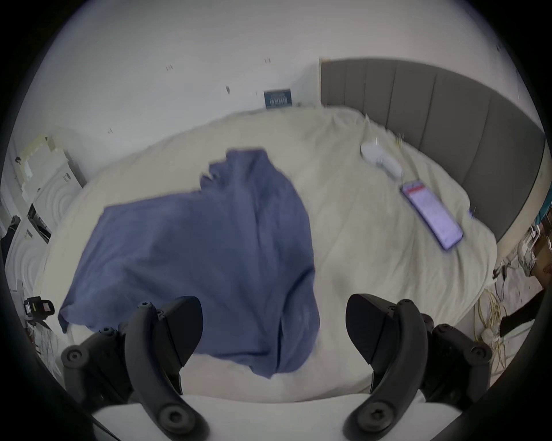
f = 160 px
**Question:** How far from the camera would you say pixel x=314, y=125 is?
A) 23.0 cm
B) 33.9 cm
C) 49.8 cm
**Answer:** C

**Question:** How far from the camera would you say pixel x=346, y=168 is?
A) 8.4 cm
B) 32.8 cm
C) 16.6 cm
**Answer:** B

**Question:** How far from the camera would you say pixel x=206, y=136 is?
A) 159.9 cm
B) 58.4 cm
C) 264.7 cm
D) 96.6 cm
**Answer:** B

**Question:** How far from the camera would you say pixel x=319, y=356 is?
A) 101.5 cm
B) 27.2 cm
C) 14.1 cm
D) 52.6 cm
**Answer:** C

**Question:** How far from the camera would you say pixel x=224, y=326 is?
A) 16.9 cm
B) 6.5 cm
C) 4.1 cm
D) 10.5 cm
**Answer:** A

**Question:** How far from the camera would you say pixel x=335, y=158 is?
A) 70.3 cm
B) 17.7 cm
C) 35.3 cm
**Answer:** C

